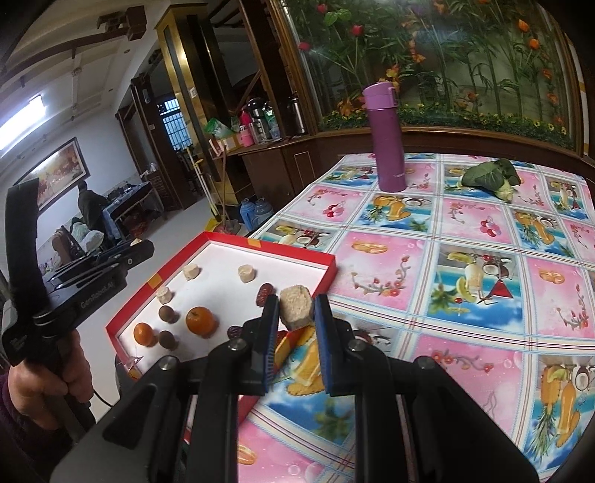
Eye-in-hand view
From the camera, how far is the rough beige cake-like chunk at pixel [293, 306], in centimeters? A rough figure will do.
12 cm

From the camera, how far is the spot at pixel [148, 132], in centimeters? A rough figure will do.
272 cm

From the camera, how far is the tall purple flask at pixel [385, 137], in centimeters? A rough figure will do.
38 cm

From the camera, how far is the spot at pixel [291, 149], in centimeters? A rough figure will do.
145 cm

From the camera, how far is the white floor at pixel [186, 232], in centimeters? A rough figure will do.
263 cm

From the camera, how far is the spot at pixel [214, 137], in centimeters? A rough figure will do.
185 cm

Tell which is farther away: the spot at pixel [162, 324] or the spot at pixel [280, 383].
the spot at pixel [162, 324]

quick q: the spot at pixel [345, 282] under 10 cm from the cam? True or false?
false

